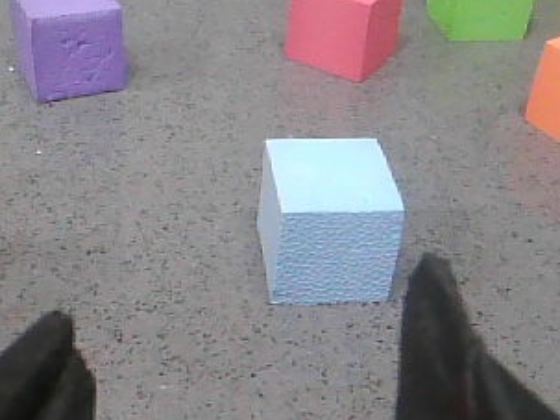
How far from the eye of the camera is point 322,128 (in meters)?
0.575

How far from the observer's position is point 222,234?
19.05 inches

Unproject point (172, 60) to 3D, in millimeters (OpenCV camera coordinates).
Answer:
(-75, -105, 630)

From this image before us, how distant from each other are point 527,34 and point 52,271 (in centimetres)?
43.0

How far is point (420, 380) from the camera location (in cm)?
11.5

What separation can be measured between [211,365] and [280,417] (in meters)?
0.041

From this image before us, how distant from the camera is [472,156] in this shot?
56.3cm

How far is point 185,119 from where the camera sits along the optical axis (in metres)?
0.571

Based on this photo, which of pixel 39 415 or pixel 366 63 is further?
pixel 366 63

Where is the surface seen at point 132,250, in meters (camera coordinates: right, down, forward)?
(-0.077, 0.021, 0.469)

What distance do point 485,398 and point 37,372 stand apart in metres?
0.048

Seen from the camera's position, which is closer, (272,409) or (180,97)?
(272,409)

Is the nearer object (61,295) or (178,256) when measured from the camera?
(61,295)

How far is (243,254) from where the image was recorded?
0.473 meters

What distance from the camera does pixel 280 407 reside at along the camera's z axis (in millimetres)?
395

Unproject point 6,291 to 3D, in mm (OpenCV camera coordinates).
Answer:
(-132, 39, 437)

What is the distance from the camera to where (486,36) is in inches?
27.11

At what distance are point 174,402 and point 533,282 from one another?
0.199 metres

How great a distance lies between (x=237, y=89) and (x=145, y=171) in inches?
4.41

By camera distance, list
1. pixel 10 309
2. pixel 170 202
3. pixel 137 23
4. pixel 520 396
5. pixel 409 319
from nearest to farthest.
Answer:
pixel 520 396 < pixel 409 319 < pixel 10 309 < pixel 170 202 < pixel 137 23

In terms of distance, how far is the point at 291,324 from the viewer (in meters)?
0.435

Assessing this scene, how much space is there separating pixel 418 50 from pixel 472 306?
10.66 inches

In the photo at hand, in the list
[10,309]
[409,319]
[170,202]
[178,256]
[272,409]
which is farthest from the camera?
[170,202]
